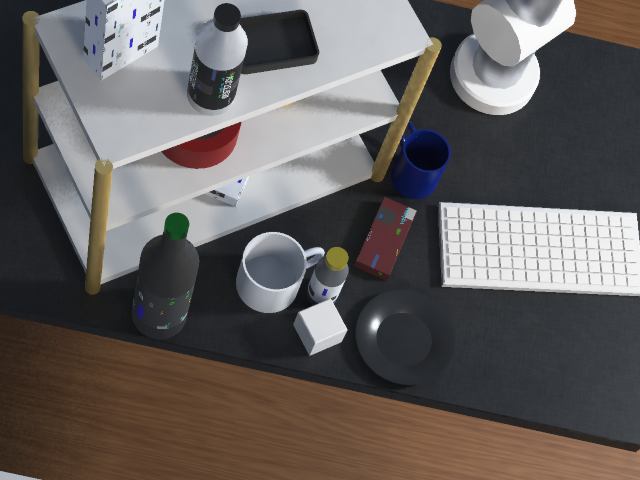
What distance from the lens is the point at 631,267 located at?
2423mm

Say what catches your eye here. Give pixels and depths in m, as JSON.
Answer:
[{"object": "mug", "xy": [420, 162], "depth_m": 2.453}, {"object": "block", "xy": [320, 327], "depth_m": 2.269}]

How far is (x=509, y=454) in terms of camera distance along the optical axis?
325.3 cm

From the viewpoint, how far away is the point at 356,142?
2.436 metres

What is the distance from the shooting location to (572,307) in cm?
240.1

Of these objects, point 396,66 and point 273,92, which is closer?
point 273,92

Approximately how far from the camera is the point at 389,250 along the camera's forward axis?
236.7 cm

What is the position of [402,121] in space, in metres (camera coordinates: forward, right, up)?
(2.263, 0.113, 0.162)

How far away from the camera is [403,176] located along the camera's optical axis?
2.391 meters

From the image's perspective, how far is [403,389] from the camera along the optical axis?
7.567 feet

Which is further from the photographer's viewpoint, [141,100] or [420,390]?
[420,390]

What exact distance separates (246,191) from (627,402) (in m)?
0.620

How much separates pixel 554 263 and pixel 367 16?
0.522 m

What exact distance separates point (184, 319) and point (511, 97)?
0.615 meters

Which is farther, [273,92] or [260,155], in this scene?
[260,155]

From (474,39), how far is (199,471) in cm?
107.2

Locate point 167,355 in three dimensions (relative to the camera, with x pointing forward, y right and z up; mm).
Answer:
(3223, -297, -225)

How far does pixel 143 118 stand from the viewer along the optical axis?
1990mm
